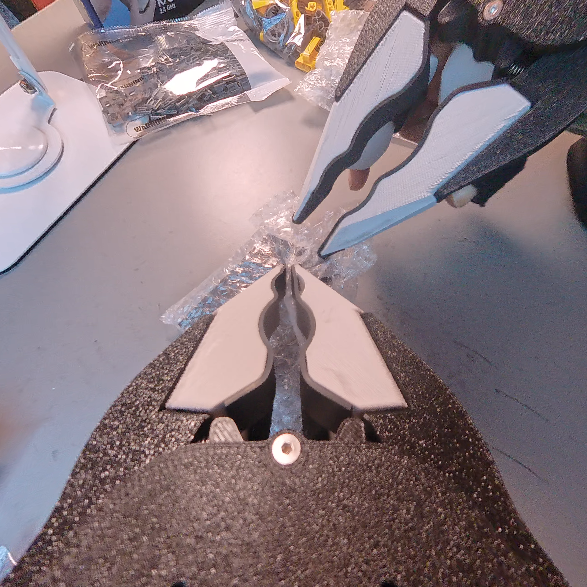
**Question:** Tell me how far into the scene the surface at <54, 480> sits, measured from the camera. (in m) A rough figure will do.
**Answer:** 0.16

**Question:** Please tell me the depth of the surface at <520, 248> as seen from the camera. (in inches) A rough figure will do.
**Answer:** 8

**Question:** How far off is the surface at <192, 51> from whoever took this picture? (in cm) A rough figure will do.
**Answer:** 27

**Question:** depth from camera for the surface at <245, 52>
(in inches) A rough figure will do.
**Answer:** 11

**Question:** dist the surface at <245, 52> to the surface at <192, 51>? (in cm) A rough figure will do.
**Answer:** 6

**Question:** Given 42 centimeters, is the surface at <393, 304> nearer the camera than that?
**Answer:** yep

